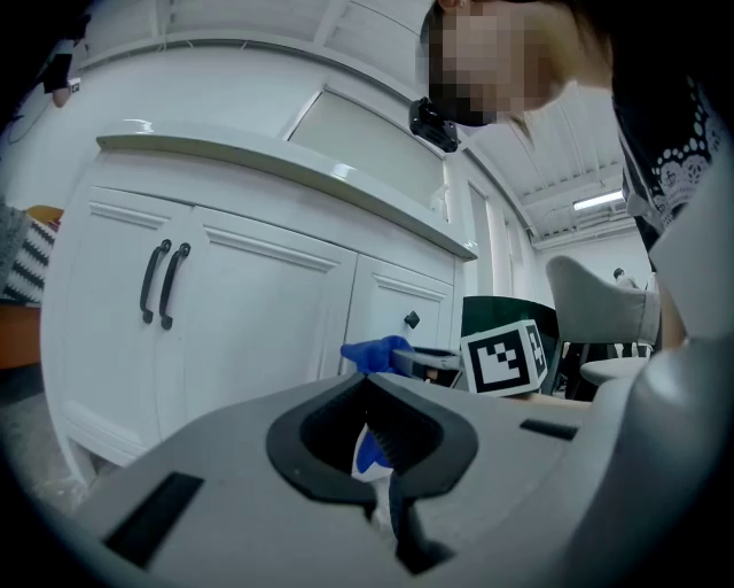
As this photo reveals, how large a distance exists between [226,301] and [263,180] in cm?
21.0

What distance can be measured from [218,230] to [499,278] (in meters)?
2.618

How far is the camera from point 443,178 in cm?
166.5

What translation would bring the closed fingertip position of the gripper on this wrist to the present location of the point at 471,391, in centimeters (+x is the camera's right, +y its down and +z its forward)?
(9.6, 4.4, 2.9)

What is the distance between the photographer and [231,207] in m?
0.219

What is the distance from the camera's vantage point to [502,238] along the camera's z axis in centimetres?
196.7

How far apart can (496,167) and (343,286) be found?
9.642ft

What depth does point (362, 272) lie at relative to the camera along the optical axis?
0.316 m

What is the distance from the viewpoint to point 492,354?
0.137 metres

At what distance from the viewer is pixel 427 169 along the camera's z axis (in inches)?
60.63

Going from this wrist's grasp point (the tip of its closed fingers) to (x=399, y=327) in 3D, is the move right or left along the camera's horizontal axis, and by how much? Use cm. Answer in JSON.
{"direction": "right", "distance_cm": 6.4}

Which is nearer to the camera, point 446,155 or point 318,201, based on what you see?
point 318,201

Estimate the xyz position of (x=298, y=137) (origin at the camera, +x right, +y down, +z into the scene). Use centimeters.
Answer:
(-46.0, -107.2, 92.9)

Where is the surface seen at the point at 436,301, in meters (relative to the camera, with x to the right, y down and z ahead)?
(0.178, 0.026, 0.411)

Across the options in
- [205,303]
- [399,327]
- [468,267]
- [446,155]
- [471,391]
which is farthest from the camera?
[446,155]

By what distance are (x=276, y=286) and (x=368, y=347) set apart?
16.6 cm

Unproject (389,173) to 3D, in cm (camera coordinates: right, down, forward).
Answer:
(20.2, -96.6, 126.6)

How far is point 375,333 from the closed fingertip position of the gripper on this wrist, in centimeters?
21.2

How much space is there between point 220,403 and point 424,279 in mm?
455

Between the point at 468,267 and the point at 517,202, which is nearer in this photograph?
the point at 468,267

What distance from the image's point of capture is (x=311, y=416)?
62 millimetres

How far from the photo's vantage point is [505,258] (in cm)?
191.7

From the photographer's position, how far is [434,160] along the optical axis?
164.6cm

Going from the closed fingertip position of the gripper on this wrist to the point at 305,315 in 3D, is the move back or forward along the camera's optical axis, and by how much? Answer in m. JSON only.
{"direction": "forward", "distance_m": 0.157}

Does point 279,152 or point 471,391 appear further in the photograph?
point 279,152

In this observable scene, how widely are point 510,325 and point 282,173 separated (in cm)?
38.7

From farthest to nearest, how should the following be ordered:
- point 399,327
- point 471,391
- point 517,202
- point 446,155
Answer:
point 517,202 > point 446,155 > point 399,327 > point 471,391
